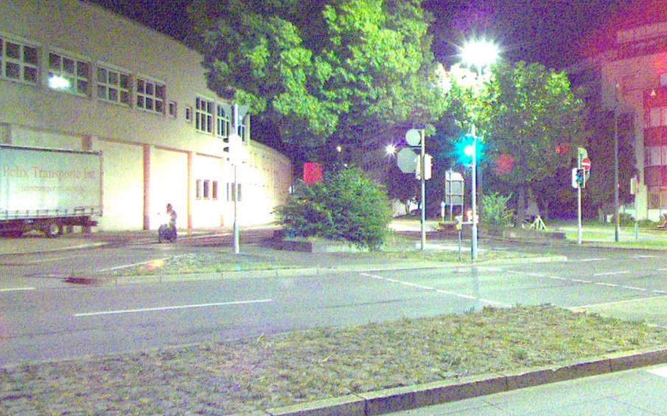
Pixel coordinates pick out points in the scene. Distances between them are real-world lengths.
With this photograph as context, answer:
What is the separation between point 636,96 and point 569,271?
60325mm

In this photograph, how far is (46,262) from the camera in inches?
640

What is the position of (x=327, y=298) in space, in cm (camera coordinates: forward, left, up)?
(1103, 8, -132)

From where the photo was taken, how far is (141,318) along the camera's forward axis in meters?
8.97

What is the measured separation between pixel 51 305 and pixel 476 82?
1305 inches

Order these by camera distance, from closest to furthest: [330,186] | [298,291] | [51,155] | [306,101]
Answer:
1. [298,291]
2. [306,101]
3. [330,186]
4. [51,155]

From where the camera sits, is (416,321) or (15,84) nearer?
(416,321)

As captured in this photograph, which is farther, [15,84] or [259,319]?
[15,84]

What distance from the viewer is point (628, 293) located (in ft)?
39.1

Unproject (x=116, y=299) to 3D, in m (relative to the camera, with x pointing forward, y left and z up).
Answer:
(10.51, 3.08, -1.26)

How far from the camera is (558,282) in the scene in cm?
1366

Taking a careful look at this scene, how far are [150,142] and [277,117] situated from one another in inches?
806

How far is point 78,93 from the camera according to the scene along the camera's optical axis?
37.8 metres

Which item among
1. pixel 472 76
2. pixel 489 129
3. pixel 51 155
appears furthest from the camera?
pixel 472 76

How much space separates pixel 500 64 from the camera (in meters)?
39.3

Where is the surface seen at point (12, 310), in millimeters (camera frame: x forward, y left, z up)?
(9418, 4067, -1261)

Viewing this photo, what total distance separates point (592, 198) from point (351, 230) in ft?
193

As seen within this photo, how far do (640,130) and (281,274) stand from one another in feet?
210

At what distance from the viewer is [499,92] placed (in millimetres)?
38101

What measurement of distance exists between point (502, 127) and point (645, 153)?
33.7 m

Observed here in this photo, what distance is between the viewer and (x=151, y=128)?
44183 millimetres

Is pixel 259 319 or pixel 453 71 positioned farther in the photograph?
pixel 453 71

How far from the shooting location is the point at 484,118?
41.1 meters
